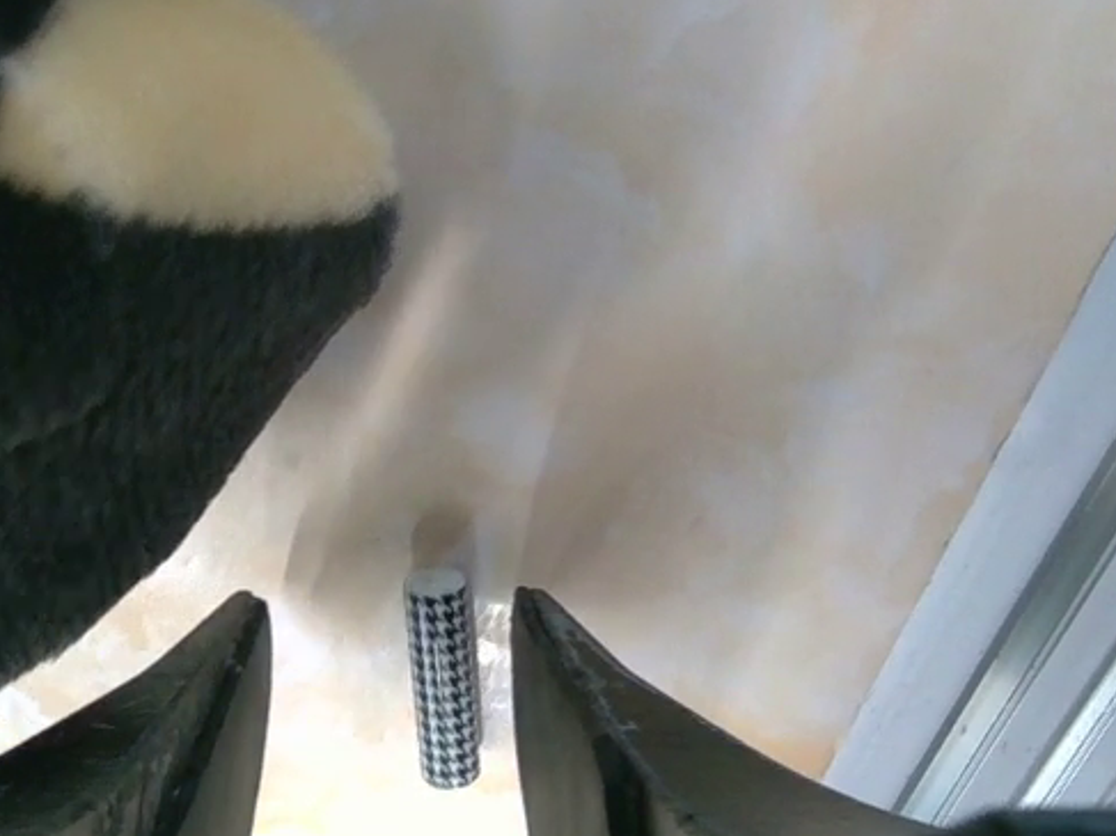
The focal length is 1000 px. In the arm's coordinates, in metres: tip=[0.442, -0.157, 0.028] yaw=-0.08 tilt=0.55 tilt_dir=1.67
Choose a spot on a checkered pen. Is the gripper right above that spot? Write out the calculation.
Checkered pen: at (434, 587)
Spot straight below the gripper: (396, 591)
Error right in the image ≈ 0.006 m
Error up in the image ≈ 0.001 m
Image right, in the arm's axes = (cos(yaw), sin(yaw)) = (cos(-0.08), sin(-0.08)) = (0.997, -0.080)
Image up, in the arm's axes = (-sin(yaw), cos(yaw)) = (0.080, 0.997)
Move = error right × image right + error up × image up = 0.006 × (0.997, -0.080) + 0.001 × (0.080, 0.997) = (0.006, 0.001) m
Target = tip + move = (0.442, -0.157) + (0.006, 0.001) = (0.448, -0.156) m
Length of the move = √(0.006² + 0.001²) = 0.006 m
Lined up (within 0.02 m)? 0.006 < 0.02, so yes
